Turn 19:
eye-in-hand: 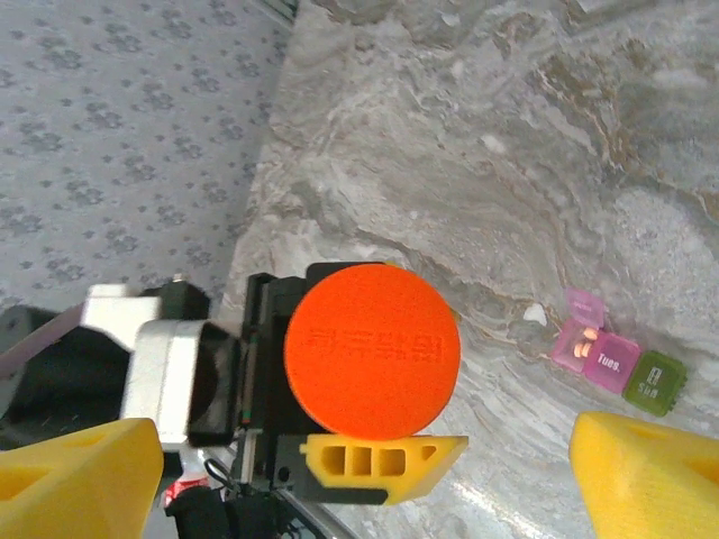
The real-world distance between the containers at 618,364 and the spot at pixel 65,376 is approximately 35 centimetres.
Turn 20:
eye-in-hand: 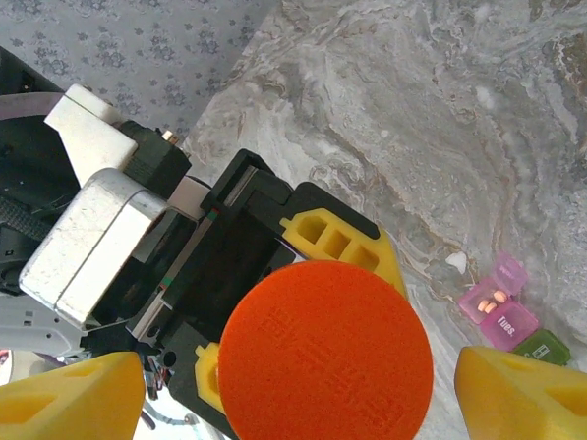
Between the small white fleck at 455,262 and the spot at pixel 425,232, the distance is 5 centimetres.
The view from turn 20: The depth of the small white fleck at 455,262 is 38 centimetres.
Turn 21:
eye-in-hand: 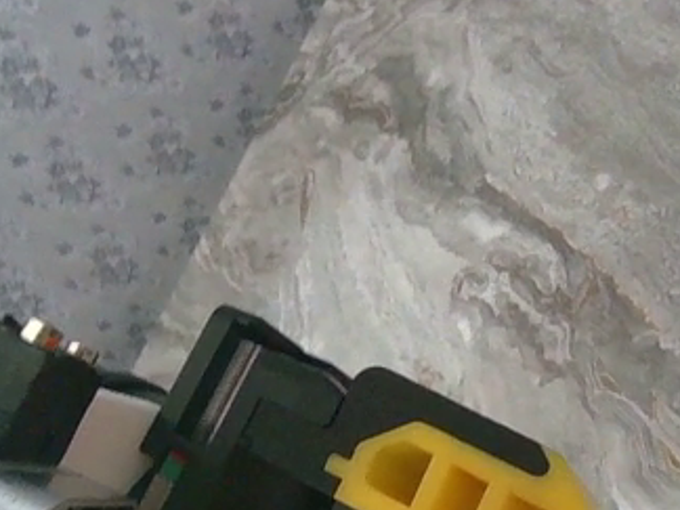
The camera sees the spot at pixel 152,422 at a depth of 16 centimetres.
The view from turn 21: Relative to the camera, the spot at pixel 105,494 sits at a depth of 12 centimetres.
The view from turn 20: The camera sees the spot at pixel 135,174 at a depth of 12 centimetres.
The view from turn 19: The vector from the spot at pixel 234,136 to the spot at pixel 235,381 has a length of 66 centimetres.
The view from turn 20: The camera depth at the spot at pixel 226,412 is 8 centimetres.
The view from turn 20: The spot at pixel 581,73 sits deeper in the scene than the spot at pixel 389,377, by 28 centimetres.
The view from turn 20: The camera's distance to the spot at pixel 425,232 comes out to 40 centimetres.
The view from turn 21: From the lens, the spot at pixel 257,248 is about 68 centimetres away.
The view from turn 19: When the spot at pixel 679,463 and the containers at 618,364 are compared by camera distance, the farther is the containers at 618,364.
